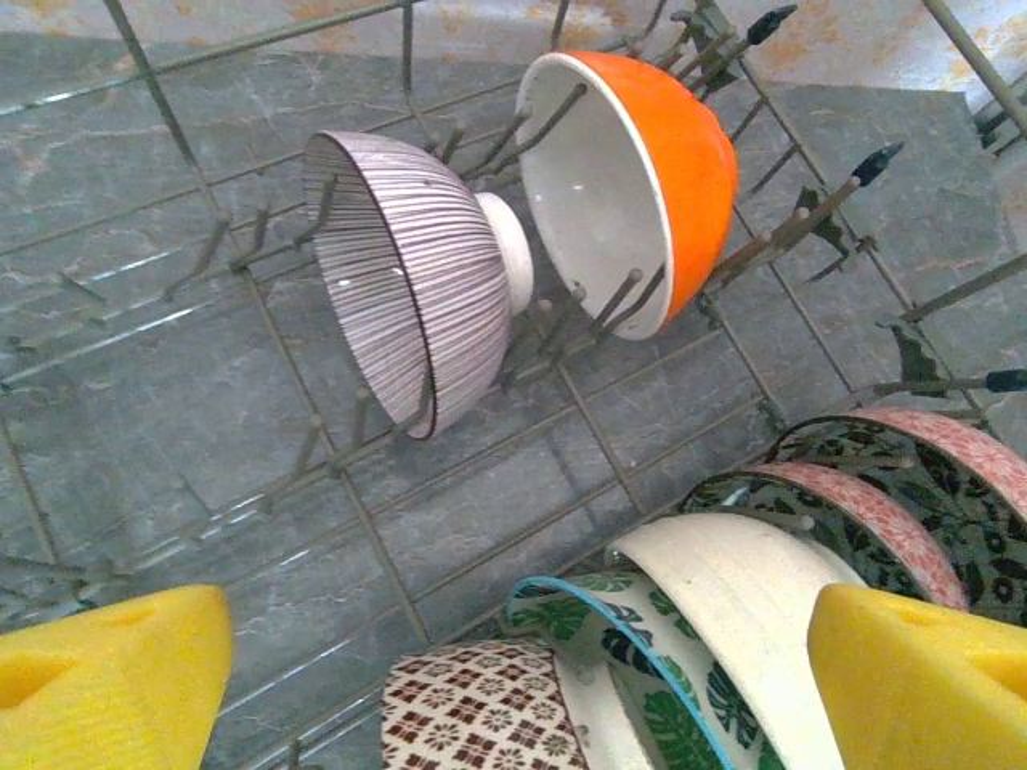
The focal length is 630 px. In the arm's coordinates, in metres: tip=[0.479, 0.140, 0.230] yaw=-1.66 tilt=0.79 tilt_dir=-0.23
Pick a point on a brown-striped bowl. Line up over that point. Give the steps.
Brown-striped bowl: pixel (408, 273)
Going straight down, the gripper lands at: (454, 599)
Gap right in the picture ~ -0.024 m
Gap up in the picture ~ 0.089 m
Picture right, in the arm's axes = (cos(yaw), sin(yaw)) = (cos(-1.66), sin(-1.66)) = (-0.089, -0.996)
Picture up, in the arm's axes = (-sin(yaw), cos(yaw)) = (0.996, -0.089)
Move = gap right * picture right + gap up * picture up = -0.024 * (-0.089, -0.996) + 0.089 * (0.996, -0.089) = (0.091, 0.016) m
New position = tip + move = (0.479, 0.140) + (0.091, 0.016) = (0.570, 0.156) m
Distance to move = sqrt(0.091**2 + 0.016**2) = 0.092 m
Lined up already (within 0.02 m)? 0.092 >= 0.02, so no
